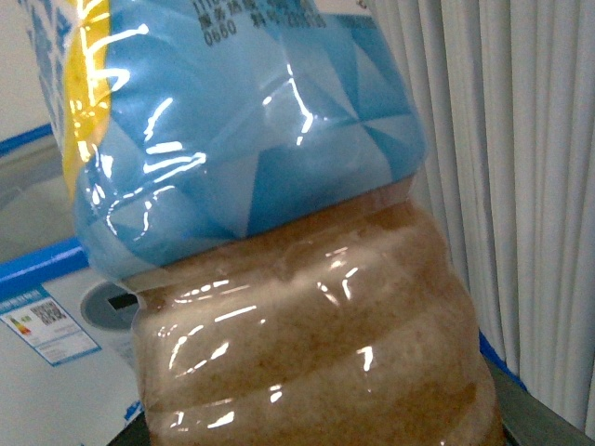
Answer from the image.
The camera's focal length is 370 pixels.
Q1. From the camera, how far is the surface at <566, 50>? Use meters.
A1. It's roughly 0.304m from the lens.

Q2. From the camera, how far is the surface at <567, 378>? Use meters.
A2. It's roughly 0.460m from the lens.

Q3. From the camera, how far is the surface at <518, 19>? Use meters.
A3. It's roughly 0.327m from the lens.

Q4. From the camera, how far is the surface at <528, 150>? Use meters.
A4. It's roughly 0.379m from the lens.

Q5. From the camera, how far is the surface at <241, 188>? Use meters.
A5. It's roughly 0.093m from the lens.

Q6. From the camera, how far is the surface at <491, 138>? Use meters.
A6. It's roughly 0.419m from the lens.

